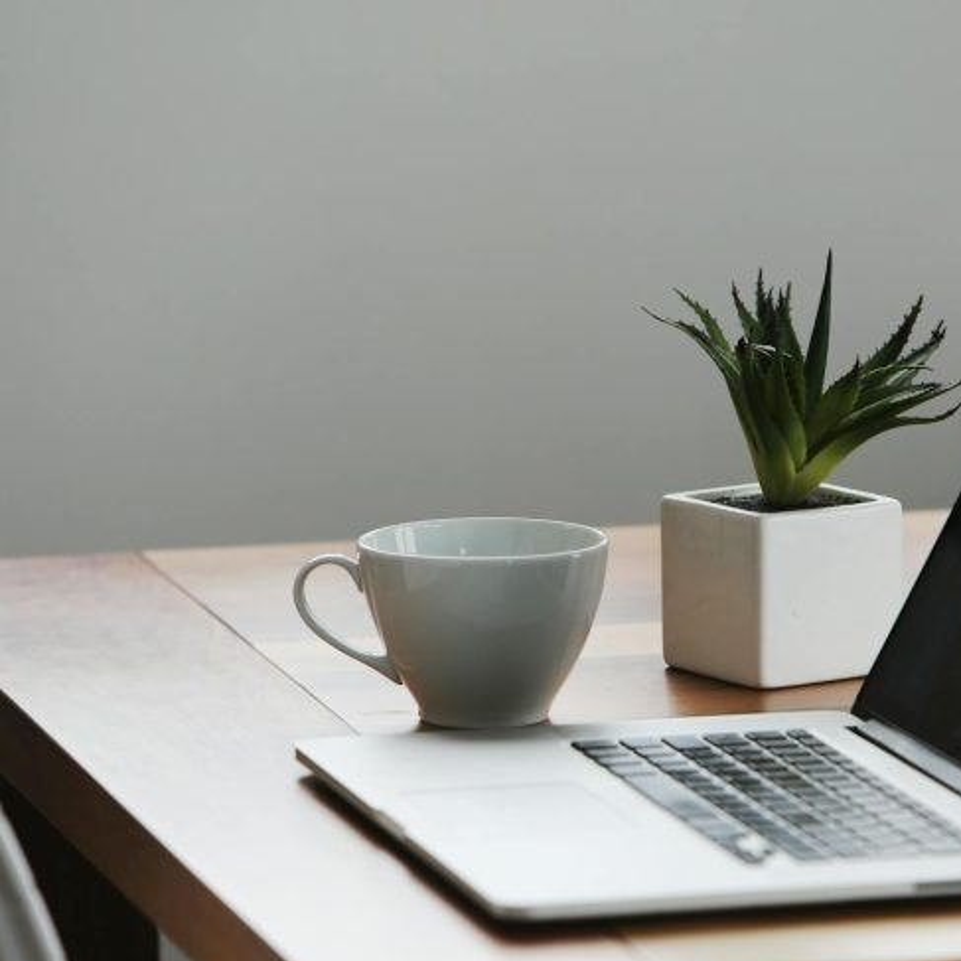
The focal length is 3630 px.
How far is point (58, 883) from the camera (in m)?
1.77
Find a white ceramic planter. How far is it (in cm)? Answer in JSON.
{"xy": [778, 587], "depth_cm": 149.2}
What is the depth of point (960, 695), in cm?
135.7
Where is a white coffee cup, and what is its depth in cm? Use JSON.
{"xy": [474, 612], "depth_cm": 140.3}
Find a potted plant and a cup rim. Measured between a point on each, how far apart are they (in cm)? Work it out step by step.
Potted plant: pixel (792, 523), depth: about 148.8 cm
Cup rim: pixel (543, 555), depth: about 140.4 cm
Gap in the image plane: about 10.2 cm
Depth gap = 148.8 - 140.4 = 8.4 cm
Straight-line distance = sqrt(gap in the image plane^2 + depth gap^2) = sqrt(10.2^2 + 8.4^2) = 13.2 cm
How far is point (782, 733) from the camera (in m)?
1.37
